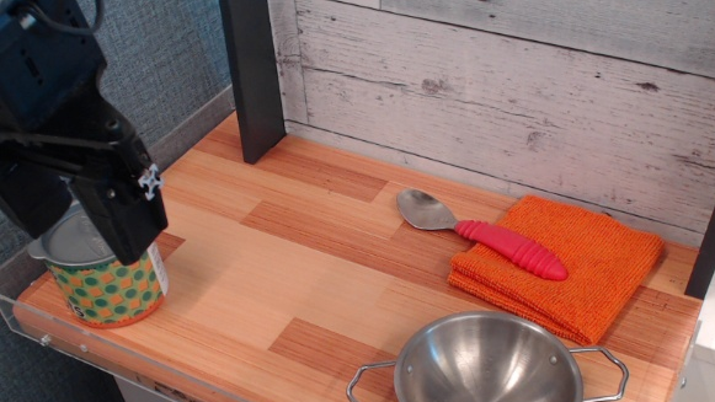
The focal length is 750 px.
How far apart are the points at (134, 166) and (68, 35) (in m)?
0.054
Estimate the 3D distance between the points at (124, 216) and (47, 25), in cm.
7.2
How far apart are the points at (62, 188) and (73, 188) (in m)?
0.070
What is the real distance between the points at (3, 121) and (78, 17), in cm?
4.6
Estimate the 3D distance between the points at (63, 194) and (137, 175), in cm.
8.7
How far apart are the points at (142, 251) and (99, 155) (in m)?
0.052
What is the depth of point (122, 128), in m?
0.254
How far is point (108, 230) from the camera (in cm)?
28.3
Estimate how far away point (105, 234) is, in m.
0.287
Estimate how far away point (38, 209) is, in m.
0.324
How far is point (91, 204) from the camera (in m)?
0.273
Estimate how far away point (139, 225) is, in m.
0.299
